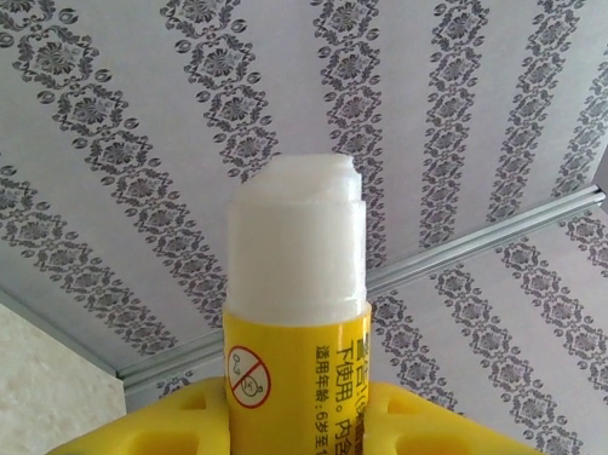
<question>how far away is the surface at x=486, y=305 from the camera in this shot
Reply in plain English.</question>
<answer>The surface at x=486, y=305 lies at roughly 843 mm from the camera.</answer>
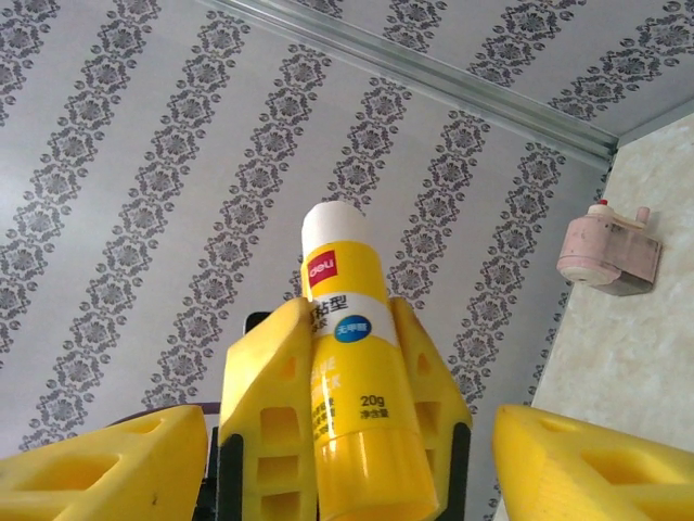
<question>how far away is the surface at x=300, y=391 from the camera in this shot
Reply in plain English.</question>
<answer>The surface at x=300, y=391 lies at roughly 106 mm from the camera.</answer>
